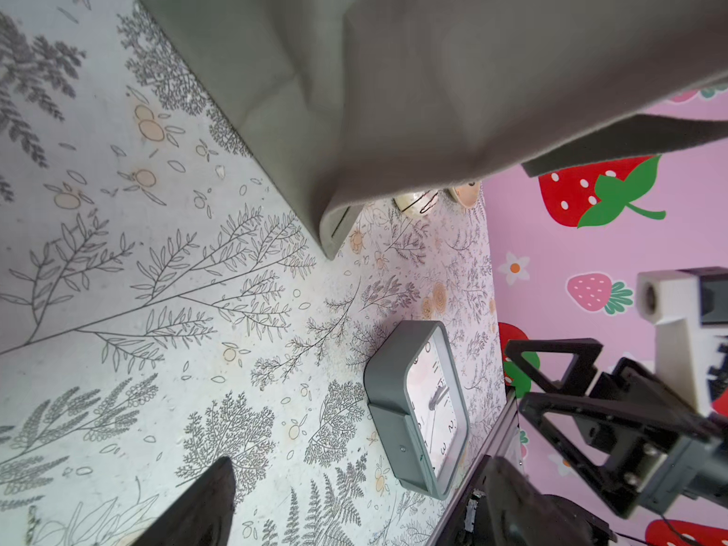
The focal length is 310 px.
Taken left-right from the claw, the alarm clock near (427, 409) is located 2.4 inches to the right.
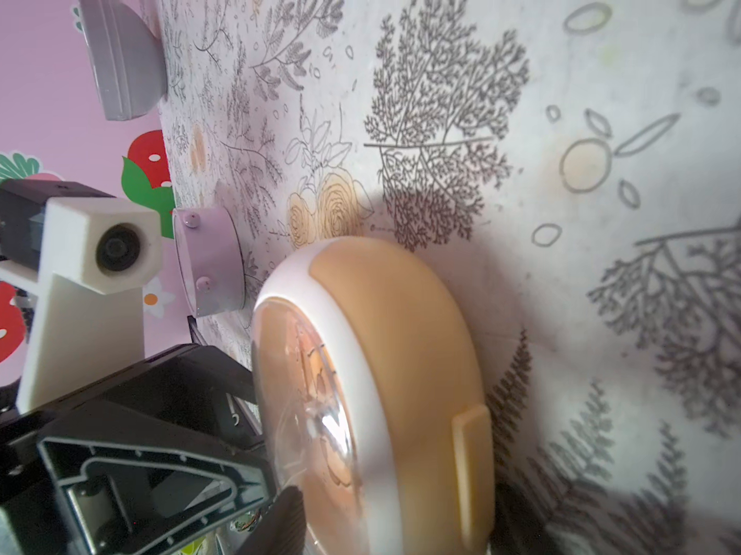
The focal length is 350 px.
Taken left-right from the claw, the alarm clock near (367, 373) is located 0.3 inches to the left.
